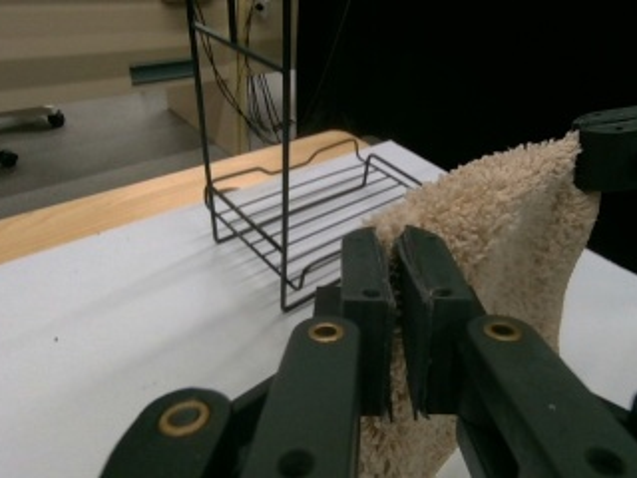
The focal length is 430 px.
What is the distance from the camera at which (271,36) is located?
5.101ft

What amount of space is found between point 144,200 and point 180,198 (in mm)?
37

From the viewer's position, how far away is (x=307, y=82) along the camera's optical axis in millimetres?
1541

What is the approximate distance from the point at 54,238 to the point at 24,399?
0.19m

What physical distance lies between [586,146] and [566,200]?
0.02 m

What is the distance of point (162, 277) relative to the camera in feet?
1.22

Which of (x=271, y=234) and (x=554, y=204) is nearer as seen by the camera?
(x=554, y=204)

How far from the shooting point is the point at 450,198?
124 millimetres

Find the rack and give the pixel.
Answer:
(295, 212)

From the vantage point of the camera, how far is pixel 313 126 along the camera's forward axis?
1626 millimetres

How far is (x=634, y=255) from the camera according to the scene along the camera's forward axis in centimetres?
104.4

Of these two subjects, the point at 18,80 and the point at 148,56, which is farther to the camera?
the point at 148,56

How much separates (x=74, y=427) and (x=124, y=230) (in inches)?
7.74

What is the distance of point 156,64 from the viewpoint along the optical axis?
139.1 cm

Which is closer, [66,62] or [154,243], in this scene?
[154,243]

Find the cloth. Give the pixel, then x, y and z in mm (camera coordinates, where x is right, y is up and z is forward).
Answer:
[502, 212], at (57, 8, 131)

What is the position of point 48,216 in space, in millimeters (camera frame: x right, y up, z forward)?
(-271, 23, 450)

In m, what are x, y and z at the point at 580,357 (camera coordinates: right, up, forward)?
(0.215, -0.097, 0.339)

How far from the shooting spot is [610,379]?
324 millimetres
